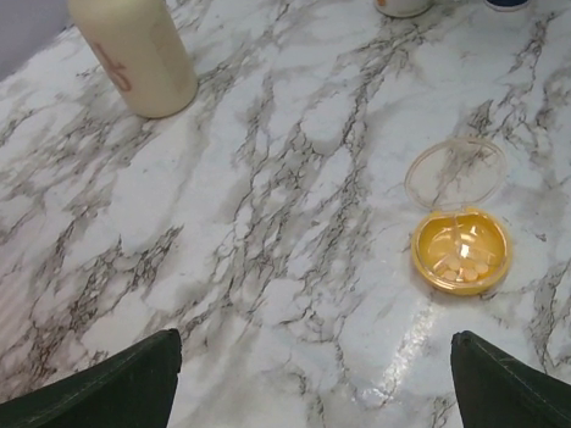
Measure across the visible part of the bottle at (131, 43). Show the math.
Physical size ≈ 7.4 cm
Opposite edges: (100, 62), (172, 20)
Apparent size = √((172 − 100)² + (62 − 20)²) = 83 px
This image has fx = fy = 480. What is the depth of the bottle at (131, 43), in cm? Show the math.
Depth = focal length × physical size / apparent size = 480 × 7.4 / 83 = 42.8 cm
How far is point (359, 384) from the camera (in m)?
0.341
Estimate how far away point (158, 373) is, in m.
0.131
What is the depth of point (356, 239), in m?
0.395
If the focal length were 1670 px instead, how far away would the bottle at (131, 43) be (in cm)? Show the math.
Depth = focal length × physical size / apparent size = 1670 × 7.4 / 83 = 148.9 cm
